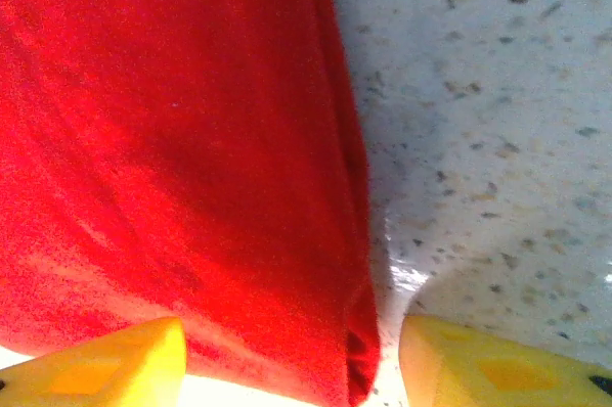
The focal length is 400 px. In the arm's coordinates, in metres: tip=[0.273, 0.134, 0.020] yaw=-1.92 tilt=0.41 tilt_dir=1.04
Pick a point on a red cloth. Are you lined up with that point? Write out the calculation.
Red cloth: pixel (160, 153)
Spot straight below the gripper: (297, 327)
Offset right in the picture ≈ -0.036 m
Offset up in the picture ≈ 0.039 m
Picture right, in the arm's axes = (cos(yaw), sin(yaw)) = (cos(-1.92), sin(-1.92)) = (-0.342, -0.940)
Picture up, in the arm's axes = (-sin(yaw), cos(yaw)) = (0.940, -0.342)
Move = offset right × picture right + offset up × picture up = -0.036 × (-0.342, -0.940) + 0.039 × (0.940, -0.342) = (0.049, 0.021) m
New position = tip + move = (0.273, 0.134) + (0.049, 0.021) = (0.322, 0.155) m
Length of the move = √(0.049² + 0.021²) = 0.053 m
Lined up (within 0.02 m)? 0.053 ≥ 0.02, so no
